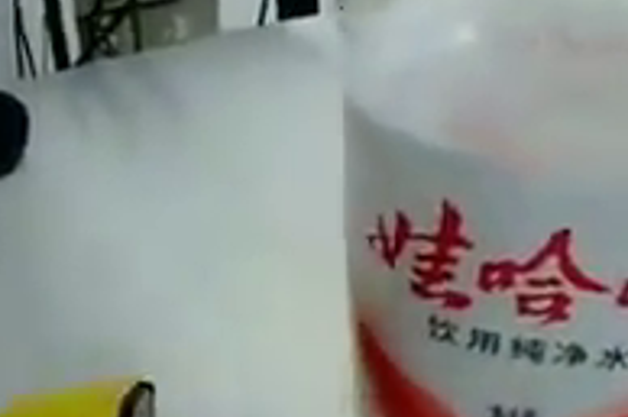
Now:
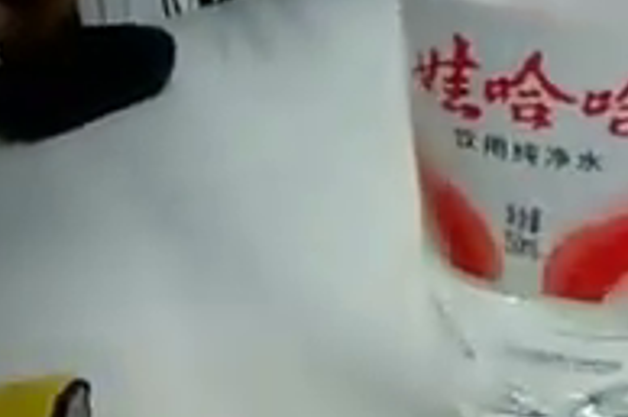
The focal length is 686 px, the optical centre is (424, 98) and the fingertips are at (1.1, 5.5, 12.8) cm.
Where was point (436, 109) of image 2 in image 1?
[401, 291]
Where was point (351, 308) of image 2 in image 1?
out of view
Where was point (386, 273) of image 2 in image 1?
[290, 409]
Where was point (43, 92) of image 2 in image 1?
out of view
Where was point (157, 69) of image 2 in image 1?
[10, 144]
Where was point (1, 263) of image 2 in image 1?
out of view
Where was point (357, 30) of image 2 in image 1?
[228, 113]
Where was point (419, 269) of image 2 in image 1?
out of view
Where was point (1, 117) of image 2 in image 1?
out of view
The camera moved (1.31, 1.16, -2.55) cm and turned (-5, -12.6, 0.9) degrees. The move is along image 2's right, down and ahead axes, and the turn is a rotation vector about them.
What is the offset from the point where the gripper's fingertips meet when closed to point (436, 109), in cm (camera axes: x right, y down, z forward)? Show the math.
Same point in image 1: (401, 291)
Lens distortion: small
Without the rotation = (401, 291) rotated by (5, 12.6, -0.9) degrees = (555, 229)
Shift in y = 229 − 109 = 120 px
Pixels from centre = 229 − 98 = 131 px
Depth = (focal length × move down − pixels from centre × move ahead) / shift = (686 × 1.16 − 131 × (-2.55)) / 120 = (795.76 − (-334.05)) / 120 = 1129.81 / 120 = 9.4 cm
Right of the camera = (x − centre x) × depth / focal length = (436 − 424) × 9.4 / 686 = 0.2 cm
Down from the camera = (y − centre y) × depth / focal length = (109 − 98) × 9.4 / 686 = 0.2 cm
Offset = (right, down, depth) − fingertips = (0.2, 0.2, 9.4) − (1.1, 5.5, 12.8) = (-0.9, -5.3, -3.4) cm
Between the fingers? no
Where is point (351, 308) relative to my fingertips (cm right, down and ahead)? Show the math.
Same point in image 1: out of view, so can't triangulate
Estimated depth ≈ 18.3 cm
Right of the camera ≈ -2.0 cm
Down from the camera ≈ 5.8 cm
Offset = (right, down, depth) − fingertips = (-2.0, 5.8, 18.3) − (1.1, 5.5, 12.8) = (-3.1, 0.3, 5.5) cm
Between the fingers? no
